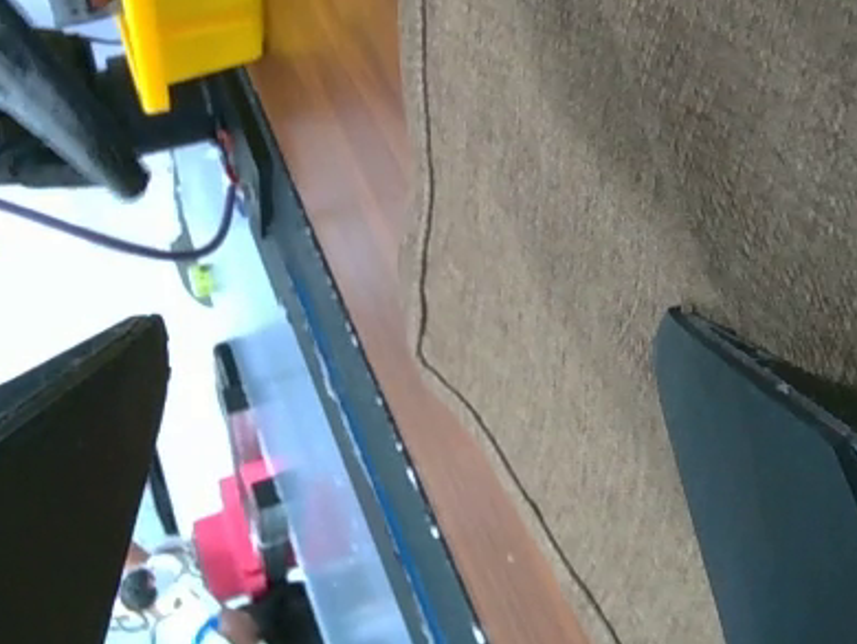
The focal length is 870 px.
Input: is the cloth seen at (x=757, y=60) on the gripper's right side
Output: Yes.
